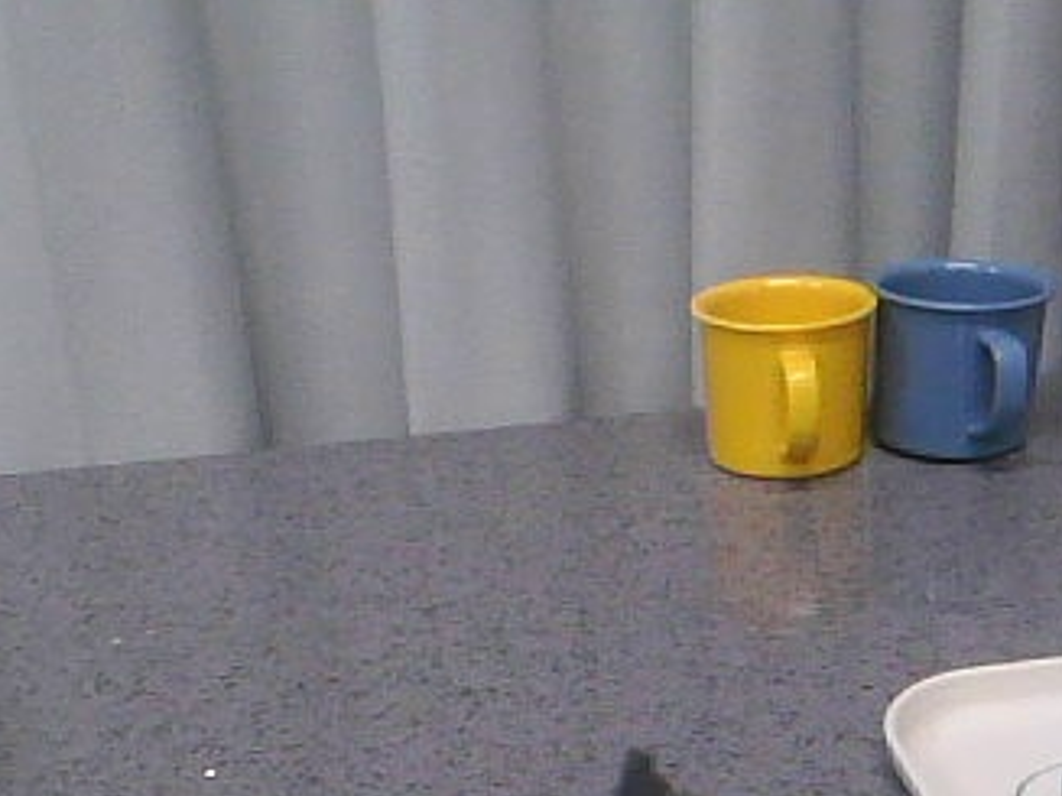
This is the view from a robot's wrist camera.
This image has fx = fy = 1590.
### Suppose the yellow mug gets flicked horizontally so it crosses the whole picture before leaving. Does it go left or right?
left

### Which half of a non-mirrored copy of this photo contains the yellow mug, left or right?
right

